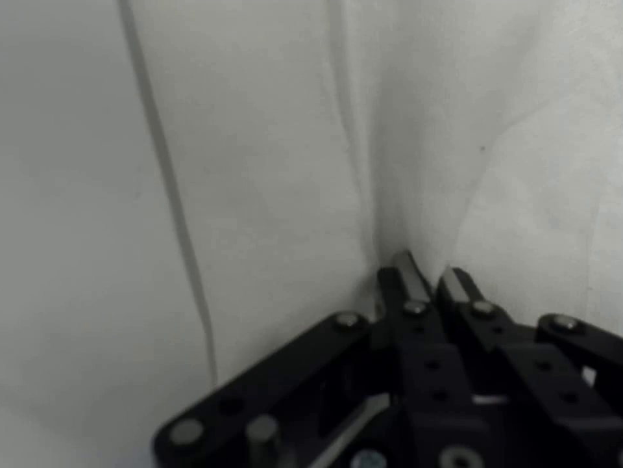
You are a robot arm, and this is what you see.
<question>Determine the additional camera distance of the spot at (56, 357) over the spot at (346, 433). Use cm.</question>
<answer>6.2 cm farther.</answer>
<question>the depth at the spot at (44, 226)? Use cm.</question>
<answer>Somewhere near 17.3 cm.</answer>
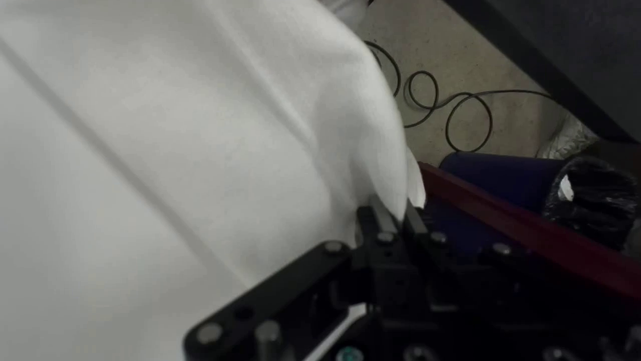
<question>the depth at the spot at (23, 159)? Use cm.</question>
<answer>Somewhere near 16.8 cm.</answer>
